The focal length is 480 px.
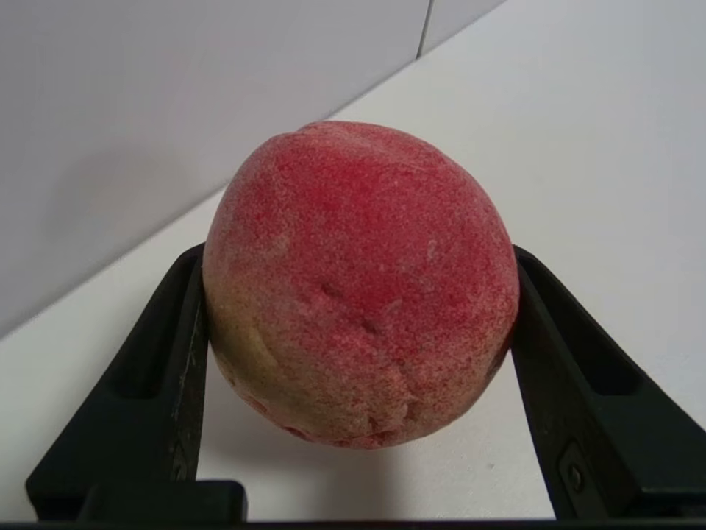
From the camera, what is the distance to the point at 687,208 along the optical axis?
23.6cm

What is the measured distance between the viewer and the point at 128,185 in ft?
0.53

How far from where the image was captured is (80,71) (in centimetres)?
12.2

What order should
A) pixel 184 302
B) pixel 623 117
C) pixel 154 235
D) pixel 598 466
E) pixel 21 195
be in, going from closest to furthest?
pixel 598 466 → pixel 184 302 → pixel 21 195 → pixel 154 235 → pixel 623 117

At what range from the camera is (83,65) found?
122 mm

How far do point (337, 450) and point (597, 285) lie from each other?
0.418 ft

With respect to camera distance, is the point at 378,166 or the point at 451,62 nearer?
the point at 378,166

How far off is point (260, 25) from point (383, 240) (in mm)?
117

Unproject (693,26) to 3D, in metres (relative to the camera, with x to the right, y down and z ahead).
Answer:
(0.234, -0.165, 0.347)

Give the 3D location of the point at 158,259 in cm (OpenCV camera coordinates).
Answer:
(-7.7, -0.2, 18.1)

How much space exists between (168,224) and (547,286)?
14.4 centimetres

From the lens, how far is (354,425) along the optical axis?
0.290ft

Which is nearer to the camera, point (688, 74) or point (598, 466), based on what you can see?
point (598, 466)

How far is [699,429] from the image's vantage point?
76mm

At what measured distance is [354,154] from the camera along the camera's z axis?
0.10 metres

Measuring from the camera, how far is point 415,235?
0.293 feet

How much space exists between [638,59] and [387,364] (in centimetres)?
32.1

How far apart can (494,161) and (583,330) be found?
15.7 cm

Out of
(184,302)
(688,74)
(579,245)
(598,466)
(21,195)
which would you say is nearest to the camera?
(598,466)

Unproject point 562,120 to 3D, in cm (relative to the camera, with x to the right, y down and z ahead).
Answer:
(11.3, -7.8, 26.6)

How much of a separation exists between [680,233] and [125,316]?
0.24m

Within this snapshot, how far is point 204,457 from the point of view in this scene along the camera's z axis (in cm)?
14.3

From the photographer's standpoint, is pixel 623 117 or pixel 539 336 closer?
pixel 539 336
